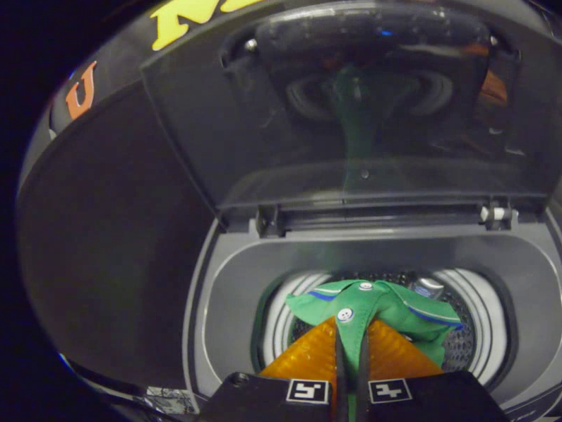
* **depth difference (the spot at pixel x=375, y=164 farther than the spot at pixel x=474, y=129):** 0.06 meters
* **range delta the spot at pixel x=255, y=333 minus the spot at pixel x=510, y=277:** 0.10 meters
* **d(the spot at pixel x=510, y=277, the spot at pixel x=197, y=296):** 0.32 meters
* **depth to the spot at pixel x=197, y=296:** 0.21 meters
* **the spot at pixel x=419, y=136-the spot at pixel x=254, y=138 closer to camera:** the spot at pixel x=419, y=136
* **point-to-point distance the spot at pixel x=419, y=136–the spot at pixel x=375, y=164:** 0.05 meters
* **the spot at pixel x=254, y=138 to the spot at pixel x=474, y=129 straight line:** 0.19 meters
